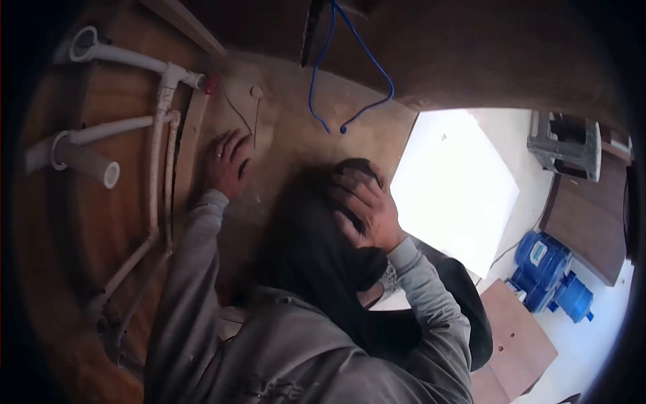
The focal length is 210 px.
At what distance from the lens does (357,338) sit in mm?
406

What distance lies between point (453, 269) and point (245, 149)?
2.122ft

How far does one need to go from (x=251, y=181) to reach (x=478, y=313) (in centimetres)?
66.6

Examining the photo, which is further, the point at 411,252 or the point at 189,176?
the point at 189,176

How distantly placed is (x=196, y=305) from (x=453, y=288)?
56.8 cm

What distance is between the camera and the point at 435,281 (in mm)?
346

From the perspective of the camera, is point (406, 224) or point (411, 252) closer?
point (411, 252)

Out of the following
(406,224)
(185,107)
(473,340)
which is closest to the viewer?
(473,340)

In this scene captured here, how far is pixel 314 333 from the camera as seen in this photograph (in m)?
0.292

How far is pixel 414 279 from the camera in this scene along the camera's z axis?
1.166ft

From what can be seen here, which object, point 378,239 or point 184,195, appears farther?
point 184,195

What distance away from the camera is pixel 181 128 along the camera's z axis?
0.379 metres

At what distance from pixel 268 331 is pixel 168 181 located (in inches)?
17.15

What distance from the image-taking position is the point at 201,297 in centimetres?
22.7

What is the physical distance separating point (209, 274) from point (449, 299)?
0.445 metres

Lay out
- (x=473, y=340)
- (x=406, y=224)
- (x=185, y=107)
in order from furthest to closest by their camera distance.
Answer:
(x=406, y=224) → (x=185, y=107) → (x=473, y=340)

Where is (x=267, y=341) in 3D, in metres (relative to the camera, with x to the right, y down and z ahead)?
(-0.079, 0.173, 0.230)

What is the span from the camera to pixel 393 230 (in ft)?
1.183

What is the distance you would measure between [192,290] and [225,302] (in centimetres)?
37.0

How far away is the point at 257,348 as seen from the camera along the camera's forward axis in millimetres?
209

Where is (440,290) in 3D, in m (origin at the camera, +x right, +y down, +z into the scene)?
(0.226, 0.154, 0.341)

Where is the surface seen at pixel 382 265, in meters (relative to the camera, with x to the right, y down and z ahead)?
(0.149, 0.141, 0.522)

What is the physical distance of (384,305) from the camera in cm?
83.5
